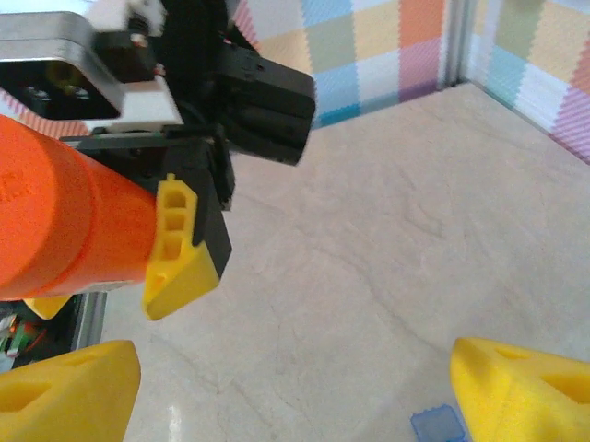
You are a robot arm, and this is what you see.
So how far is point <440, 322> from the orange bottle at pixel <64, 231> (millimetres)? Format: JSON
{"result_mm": 387}
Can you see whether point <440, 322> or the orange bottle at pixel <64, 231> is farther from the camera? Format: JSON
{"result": "point <440, 322>"}
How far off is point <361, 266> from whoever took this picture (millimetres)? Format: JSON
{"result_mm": 463}
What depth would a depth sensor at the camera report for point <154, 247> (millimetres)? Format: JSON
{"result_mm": 159}
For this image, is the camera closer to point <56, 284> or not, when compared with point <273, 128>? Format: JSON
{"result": true}
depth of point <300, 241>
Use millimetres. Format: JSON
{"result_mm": 511}
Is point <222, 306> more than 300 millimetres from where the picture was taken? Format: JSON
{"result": true}
